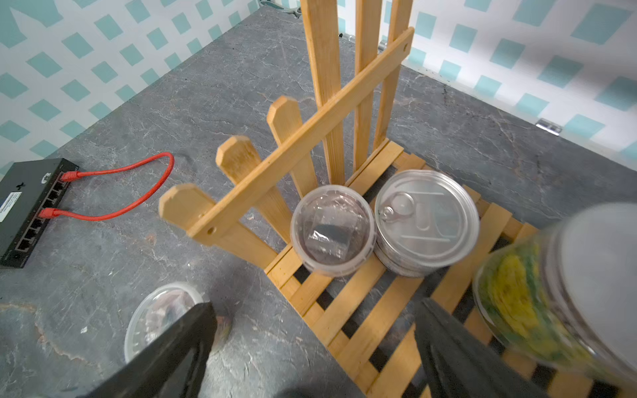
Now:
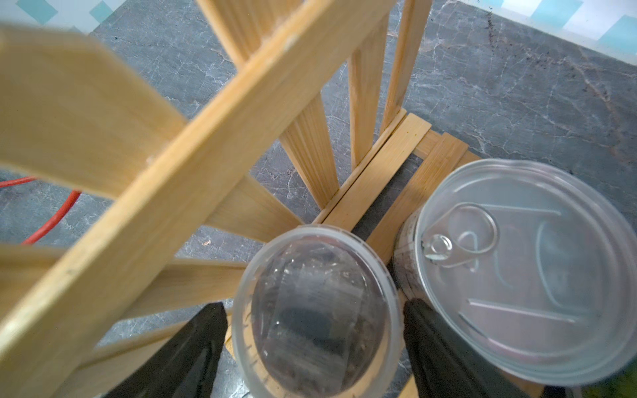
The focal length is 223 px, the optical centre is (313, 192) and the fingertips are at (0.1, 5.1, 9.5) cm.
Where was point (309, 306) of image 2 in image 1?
[330, 223]
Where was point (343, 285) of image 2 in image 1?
[348, 214]
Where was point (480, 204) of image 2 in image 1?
[407, 191]
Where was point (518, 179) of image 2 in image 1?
[425, 179]
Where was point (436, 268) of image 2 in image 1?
[385, 223]
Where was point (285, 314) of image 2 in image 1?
[317, 227]
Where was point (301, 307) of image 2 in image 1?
[326, 224]
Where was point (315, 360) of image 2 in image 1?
[333, 247]
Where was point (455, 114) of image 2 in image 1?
[421, 144]
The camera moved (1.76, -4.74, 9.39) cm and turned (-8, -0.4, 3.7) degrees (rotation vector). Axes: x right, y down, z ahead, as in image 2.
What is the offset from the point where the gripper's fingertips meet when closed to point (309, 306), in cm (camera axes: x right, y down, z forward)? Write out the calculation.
Match in image 1: (330, 223)
Lens distortion: small
Corrected for the turn = (330, 223) rotated by (8, 0.4, -3.7) degrees = (332, 190)
Shift in y = 190 − 306 = -116 px
Pixels from centre = 190 − 192 = -2 px
Depth = (focal length × move down − pixels from centre × move ahead) / shift = (223 × (-4.74) − (-2) × 9.39) / (-116) = (-1057.02 − (-18.78)) / (-116) = -1038.24 / (-116) = 9.0 cm
Right of the camera ≈ -0.2 cm
Down from the camera ≈ 4.3 cm
From the fingertips = (right, down, depth) − fingertips = (-0.2, 4.3, 9.0) − (0.1, 5.1, 9.5) = (-0.3, -0.8, -0.5) cm
Would closing now pinch that exact spot? yes
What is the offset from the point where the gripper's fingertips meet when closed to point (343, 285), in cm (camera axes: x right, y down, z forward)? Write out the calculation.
Match in image 1: (348, 214)
Lens distortion: small
Corrected for the turn = (348, 214) rotated by (8, 0.4, -3.7) degrees = (350, 180)
Shift in y = 180 − 285 = -105 px
Pixels from centre = 180 − 192 = -12 px
Depth = (focal length × move down − pixels from centre × move ahead) / shift = (223 × (-4.74) − (-12) × 9.39) / (-105) = (-1057.02 − (-112.68)) / (-105) = -944.34 / (-105) = 9.0 cm
Right of the camera ≈ 1.2 cm
Down from the camera ≈ 3.5 cm
From the fingertips = (right, down, depth) − fingertips = (1.2, 3.5, 9.0) − (0.1, 5.1, 9.5) = (1.1, -1.6, -0.5) cm
Would closing now pinch that exact spot? maybe
